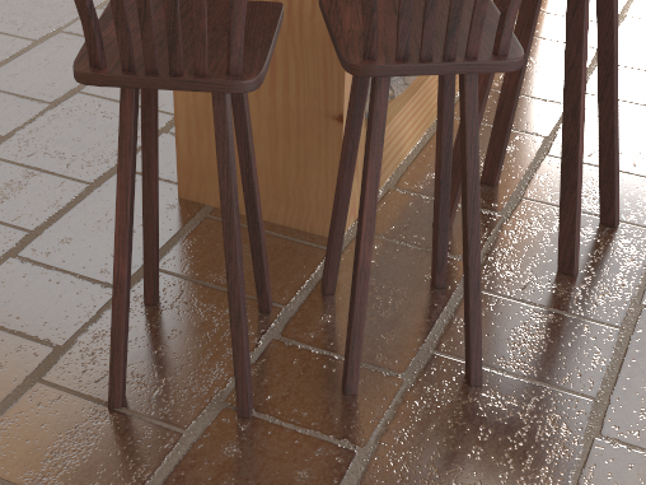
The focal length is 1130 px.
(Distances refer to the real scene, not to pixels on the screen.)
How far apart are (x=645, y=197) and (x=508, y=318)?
81 cm

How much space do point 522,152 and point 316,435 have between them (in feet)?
4.94

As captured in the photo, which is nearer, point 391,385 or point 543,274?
point 391,385

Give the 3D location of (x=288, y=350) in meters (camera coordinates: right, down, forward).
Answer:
(-0.09, 0.27, 2.85)

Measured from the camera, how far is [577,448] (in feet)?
8.49

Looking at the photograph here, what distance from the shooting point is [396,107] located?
3.52 metres

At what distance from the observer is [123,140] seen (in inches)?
92.9

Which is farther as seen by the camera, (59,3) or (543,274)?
(59,3)

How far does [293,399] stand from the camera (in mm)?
2701

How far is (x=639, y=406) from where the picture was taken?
271 cm

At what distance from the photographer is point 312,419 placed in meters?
2.64

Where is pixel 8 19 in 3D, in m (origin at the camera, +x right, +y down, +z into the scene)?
(-1.29, -0.91, 4.56)

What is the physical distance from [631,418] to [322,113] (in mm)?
1117

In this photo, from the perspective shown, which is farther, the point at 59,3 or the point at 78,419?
the point at 59,3

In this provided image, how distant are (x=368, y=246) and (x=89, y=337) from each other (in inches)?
31.4

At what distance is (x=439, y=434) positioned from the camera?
2615mm

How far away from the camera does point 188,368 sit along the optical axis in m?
2.78

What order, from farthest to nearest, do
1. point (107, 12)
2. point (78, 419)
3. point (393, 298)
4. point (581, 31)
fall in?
1. point (393, 298)
2. point (581, 31)
3. point (78, 419)
4. point (107, 12)

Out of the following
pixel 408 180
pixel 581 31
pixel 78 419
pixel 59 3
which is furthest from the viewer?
pixel 59 3

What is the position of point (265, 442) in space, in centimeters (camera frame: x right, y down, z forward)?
(-13, 45, 258)

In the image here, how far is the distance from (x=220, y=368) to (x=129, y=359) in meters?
0.23

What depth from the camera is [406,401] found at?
2.70 metres

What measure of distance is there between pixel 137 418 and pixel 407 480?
0.64 metres
